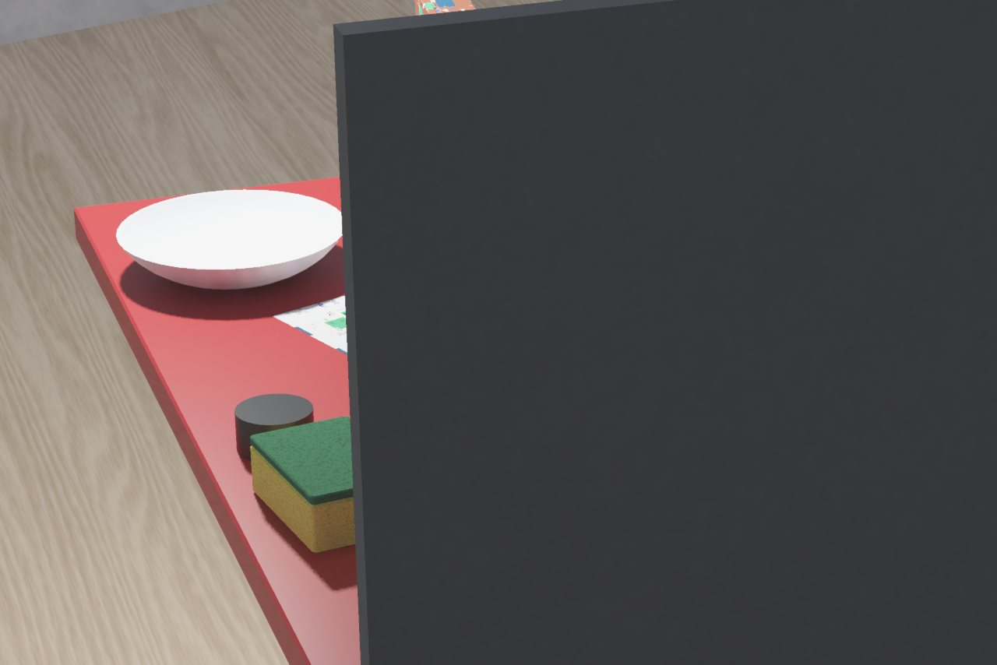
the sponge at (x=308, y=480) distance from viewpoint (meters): 1.96
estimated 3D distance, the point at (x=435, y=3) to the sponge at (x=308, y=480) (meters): 0.65
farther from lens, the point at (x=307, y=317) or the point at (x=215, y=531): point at (x=215, y=531)
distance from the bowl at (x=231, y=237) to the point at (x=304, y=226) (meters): 0.06
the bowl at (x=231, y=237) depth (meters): 2.48
